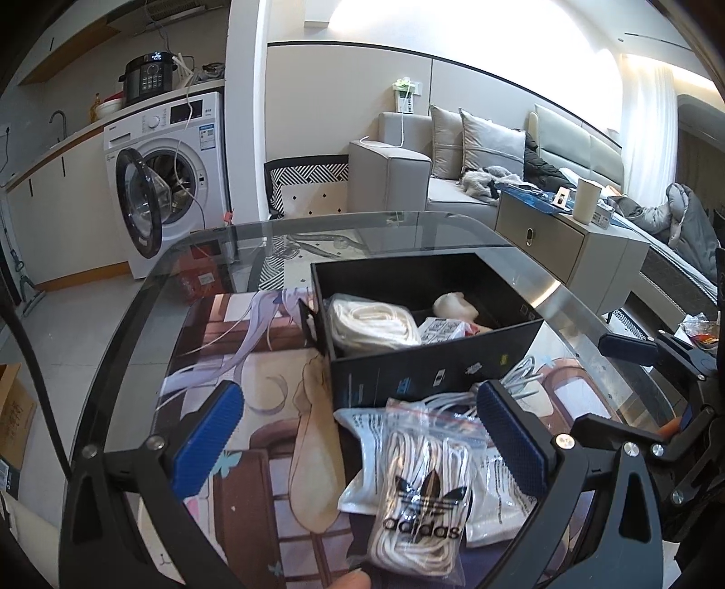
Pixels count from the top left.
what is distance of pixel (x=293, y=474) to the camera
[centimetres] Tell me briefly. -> From the lens, pixel (x=293, y=474) is about 16.2 cm away.
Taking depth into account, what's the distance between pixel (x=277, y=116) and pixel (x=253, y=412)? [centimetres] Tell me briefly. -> The 3D distance between pixel (x=277, y=116) and pixel (x=253, y=412) comes to 167.4 cm.
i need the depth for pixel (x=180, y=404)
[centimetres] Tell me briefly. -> Looking through the camera, pixel (x=180, y=404) is about 19.4 cm away.
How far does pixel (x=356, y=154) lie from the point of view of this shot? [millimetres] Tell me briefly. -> The depth of pixel (x=356, y=154) is 1356 mm.
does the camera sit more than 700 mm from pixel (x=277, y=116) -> Yes.
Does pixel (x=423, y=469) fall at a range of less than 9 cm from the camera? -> No.
